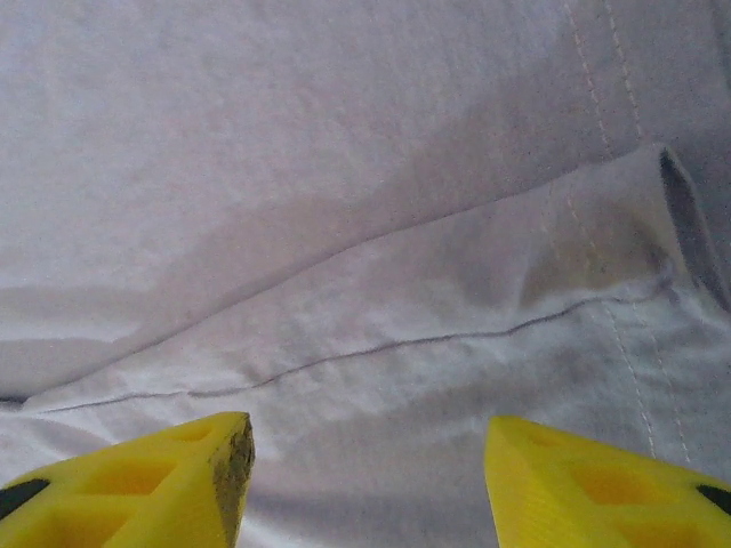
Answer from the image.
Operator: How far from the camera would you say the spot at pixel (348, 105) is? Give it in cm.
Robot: 12
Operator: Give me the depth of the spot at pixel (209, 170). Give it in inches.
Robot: 6
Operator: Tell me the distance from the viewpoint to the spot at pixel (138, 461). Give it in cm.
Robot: 7
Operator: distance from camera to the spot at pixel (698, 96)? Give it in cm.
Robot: 8
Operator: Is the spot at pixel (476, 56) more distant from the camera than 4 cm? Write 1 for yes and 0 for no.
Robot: 1
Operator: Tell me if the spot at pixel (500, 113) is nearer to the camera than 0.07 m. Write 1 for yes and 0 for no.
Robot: 0
